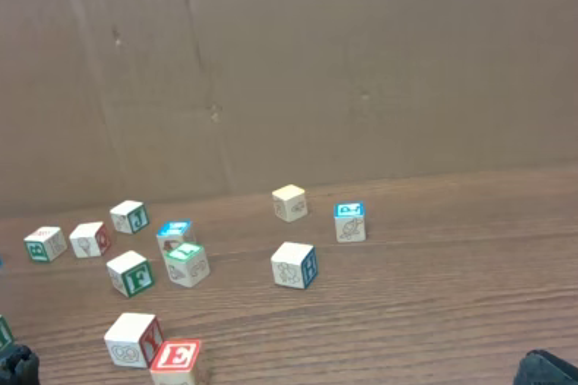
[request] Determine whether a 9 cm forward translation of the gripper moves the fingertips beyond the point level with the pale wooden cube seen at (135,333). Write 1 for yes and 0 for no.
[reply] 0
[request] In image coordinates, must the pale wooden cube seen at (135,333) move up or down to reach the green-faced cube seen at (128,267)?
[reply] up
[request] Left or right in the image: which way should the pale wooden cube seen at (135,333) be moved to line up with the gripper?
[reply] right
